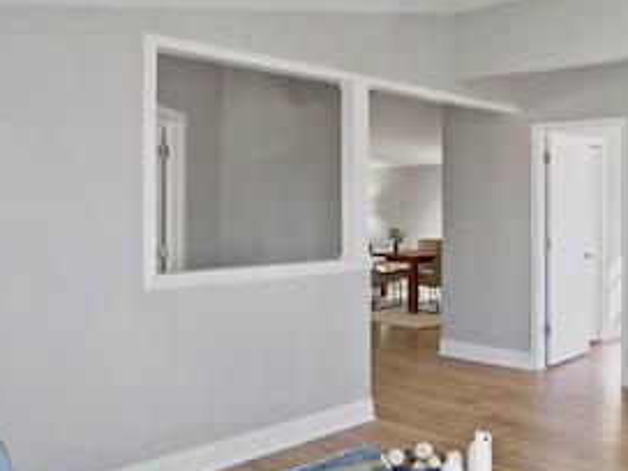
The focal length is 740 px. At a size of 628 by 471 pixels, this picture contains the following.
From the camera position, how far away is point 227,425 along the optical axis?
13.1ft

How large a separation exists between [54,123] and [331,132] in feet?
9.05

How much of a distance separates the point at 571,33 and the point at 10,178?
3.12 metres

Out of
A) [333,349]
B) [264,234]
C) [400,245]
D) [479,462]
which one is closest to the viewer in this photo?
[479,462]

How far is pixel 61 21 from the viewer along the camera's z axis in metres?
3.41

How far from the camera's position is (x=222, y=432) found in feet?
13.1

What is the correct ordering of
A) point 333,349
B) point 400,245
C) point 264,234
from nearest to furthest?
point 333,349 → point 264,234 → point 400,245

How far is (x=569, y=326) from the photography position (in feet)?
19.7

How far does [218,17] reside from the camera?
152 inches

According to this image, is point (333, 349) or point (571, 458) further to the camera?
point (333, 349)

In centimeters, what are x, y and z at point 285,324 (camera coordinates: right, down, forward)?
(-14, 49, 424)

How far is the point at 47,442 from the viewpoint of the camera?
345 cm

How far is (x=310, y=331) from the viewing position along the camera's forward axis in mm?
4357

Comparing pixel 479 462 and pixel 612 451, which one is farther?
pixel 612 451

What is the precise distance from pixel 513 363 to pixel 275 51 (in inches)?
129

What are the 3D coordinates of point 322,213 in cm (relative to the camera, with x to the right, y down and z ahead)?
(9, -18, 588)

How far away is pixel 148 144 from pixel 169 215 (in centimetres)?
165

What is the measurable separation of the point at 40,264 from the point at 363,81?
2098 millimetres

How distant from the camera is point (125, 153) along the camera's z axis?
358 cm

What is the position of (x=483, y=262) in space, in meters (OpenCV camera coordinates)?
(1.44, 0.22, 6.08)

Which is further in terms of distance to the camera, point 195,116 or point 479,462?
point 195,116

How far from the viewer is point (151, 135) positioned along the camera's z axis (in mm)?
3648

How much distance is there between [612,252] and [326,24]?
13.5 feet
